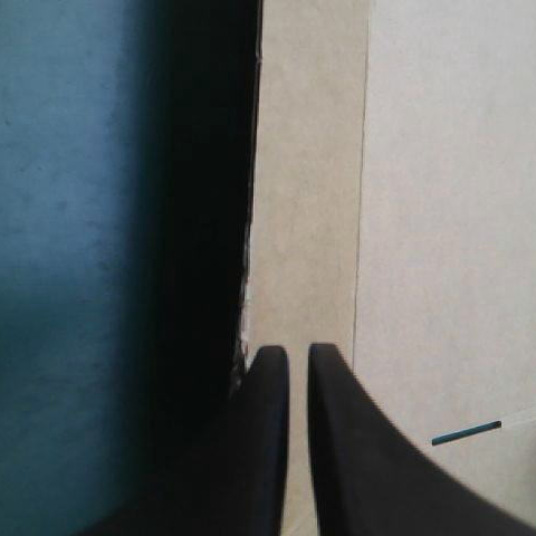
Input: How far is the box at pixel (456, 223) from my fingertips, in cm?
Output: 20.0 centimetres
